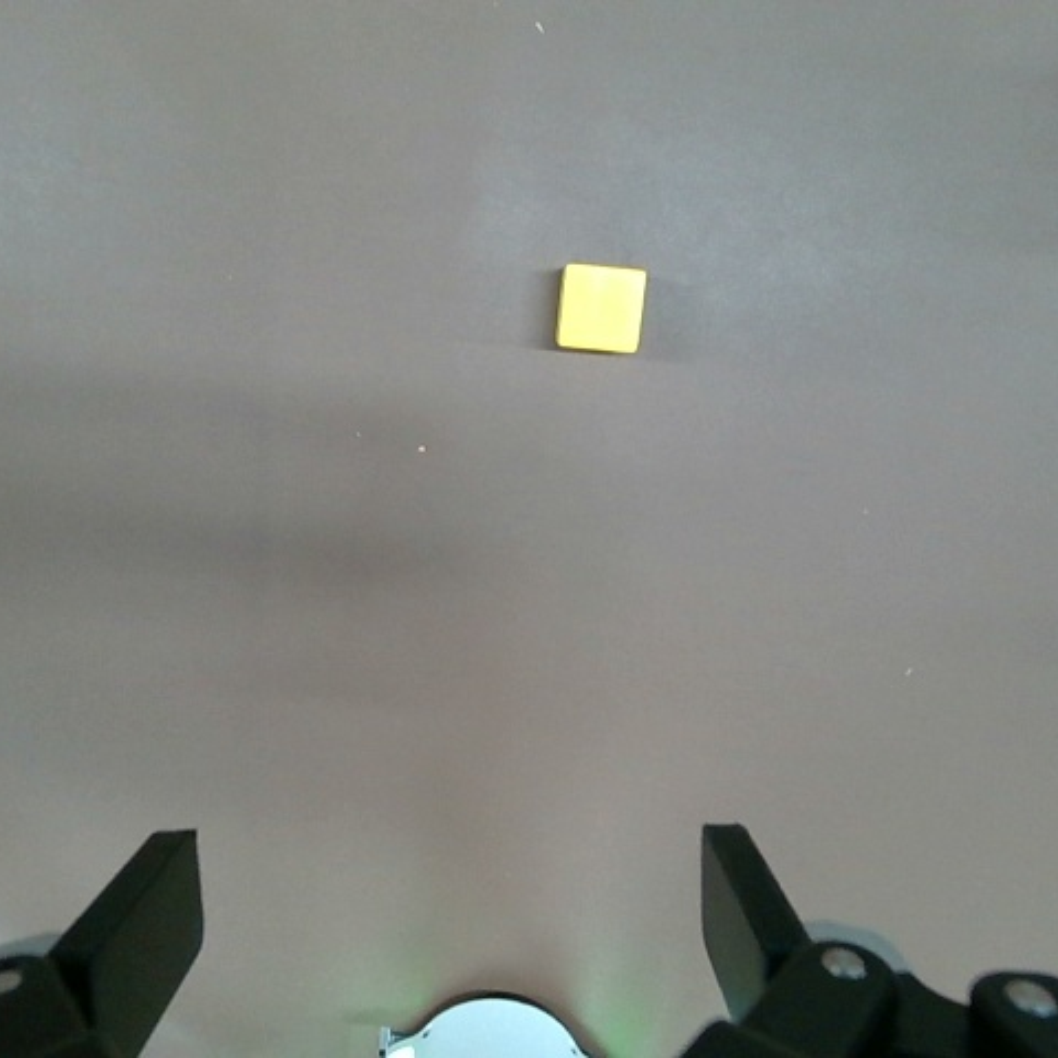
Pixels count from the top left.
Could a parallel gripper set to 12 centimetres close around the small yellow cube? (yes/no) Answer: yes
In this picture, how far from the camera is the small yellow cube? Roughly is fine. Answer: The small yellow cube sits about 52 centimetres away.
